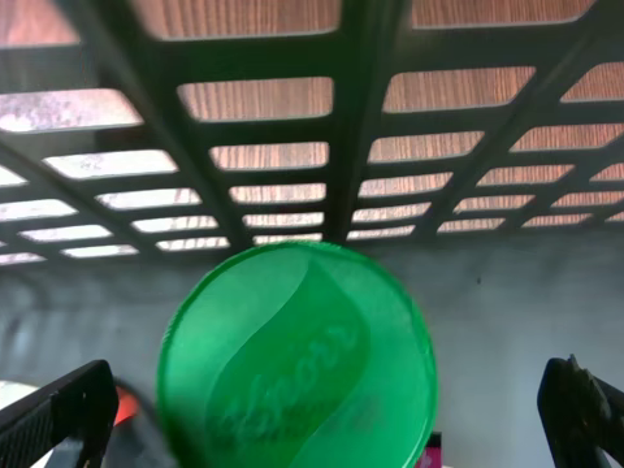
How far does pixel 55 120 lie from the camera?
0.082 m

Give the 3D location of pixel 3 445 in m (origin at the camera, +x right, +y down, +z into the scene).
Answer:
(-0.047, 0.032, 0.066)

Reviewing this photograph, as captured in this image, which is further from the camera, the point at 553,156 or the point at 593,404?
the point at 553,156

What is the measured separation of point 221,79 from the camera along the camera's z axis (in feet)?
0.237

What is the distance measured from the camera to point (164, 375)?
10.1 cm

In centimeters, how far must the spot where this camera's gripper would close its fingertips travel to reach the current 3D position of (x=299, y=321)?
1.6

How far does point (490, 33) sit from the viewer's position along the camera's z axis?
0.064 m

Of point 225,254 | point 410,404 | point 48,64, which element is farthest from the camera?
point 225,254

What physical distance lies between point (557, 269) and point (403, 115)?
0.141m

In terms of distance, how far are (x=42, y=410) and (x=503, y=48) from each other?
0.099 m

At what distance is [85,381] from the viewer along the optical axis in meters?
0.086

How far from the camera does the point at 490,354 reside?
179mm

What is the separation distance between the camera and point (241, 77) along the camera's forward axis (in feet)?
0.235

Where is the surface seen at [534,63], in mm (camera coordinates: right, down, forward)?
(39, -30, 71)

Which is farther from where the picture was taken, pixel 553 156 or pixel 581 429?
pixel 553 156

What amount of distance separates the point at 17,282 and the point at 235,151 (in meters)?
0.145

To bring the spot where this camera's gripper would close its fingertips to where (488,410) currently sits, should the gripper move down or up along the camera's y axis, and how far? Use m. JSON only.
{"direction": "down", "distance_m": 0.041}

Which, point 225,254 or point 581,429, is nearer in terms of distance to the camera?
point 581,429

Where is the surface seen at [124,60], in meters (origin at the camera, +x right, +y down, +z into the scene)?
(-0.029, -0.027, 0.067)

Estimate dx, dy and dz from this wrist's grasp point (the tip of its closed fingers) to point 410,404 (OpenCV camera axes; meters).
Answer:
(0.020, 0.006, 0.003)

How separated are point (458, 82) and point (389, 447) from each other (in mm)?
80

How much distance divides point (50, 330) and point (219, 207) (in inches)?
4.35

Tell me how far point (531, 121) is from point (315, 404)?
8.1 cm

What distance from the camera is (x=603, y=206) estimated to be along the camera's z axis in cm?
15.0

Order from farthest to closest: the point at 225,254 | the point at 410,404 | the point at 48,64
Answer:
the point at 225,254
the point at 410,404
the point at 48,64

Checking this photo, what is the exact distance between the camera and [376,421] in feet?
0.319

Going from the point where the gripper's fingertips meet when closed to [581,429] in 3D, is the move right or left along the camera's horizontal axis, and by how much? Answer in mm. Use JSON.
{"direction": "right", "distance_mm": 49}
